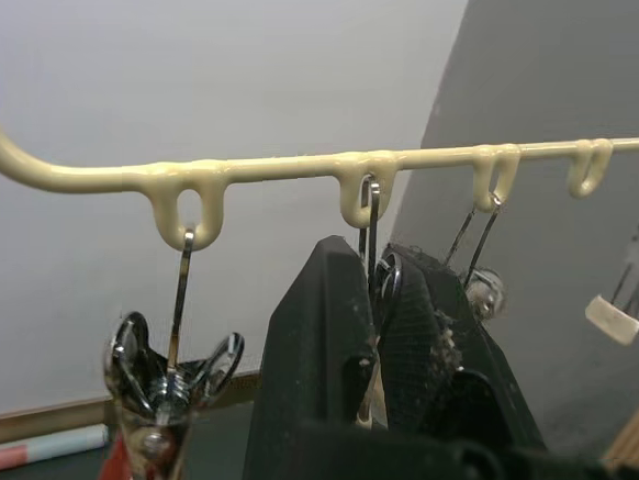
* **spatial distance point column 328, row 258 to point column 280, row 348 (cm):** 2.3
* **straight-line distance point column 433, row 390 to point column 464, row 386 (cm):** 0.5
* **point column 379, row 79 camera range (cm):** 68.4
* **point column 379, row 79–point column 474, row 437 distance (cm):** 68.7
